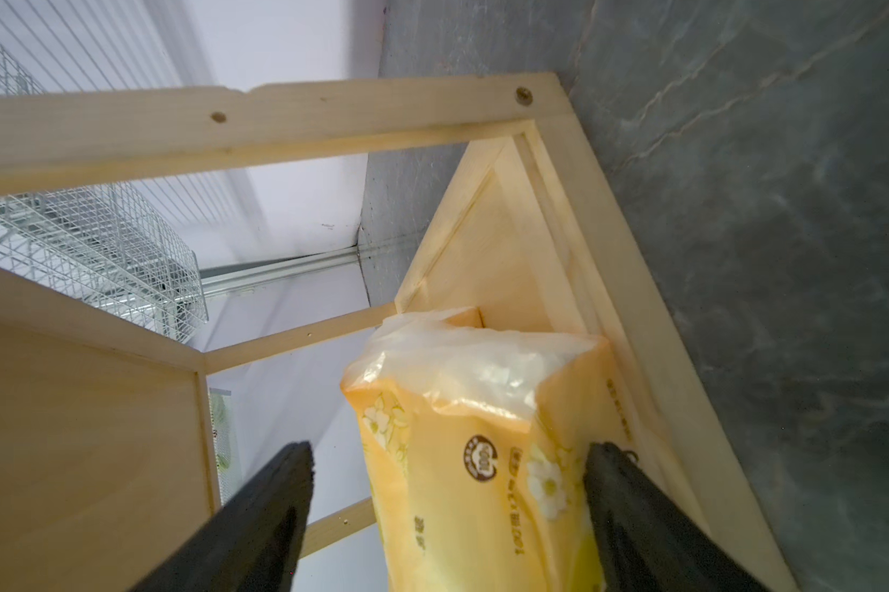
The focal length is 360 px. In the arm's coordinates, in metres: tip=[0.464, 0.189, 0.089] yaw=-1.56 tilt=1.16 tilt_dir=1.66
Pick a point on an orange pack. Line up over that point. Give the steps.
Orange pack: at (484, 478)
Where the gripper would land: (484, 451)
Gap right in the picture ~ 0.002 m
Gap up in the picture ~ -0.007 m
Picture right, in the arm's axes = (cos(yaw), sin(yaw)) = (cos(-1.56), sin(-1.56)) = (0.011, -1.000)
Picture up, in the arm's axes = (-sin(yaw), cos(yaw)) = (1.000, 0.011)
Move = gap right * picture right + gap up * picture up = 0.002 * (0.011, -1.000) + (-0.007) * (1.000, 0.011) = (-0.007, -0.002) m
Target = tip + move = (0.464, 0.189) + (-0.007, -0.002) = (0.457, 0.187) m
Distance to move = sqrt((-0.007)**2 + (-0.002)**2) = 0.007 m
Lined up before the move (within 0.02 m)? 0.007 < 0.02, so yes
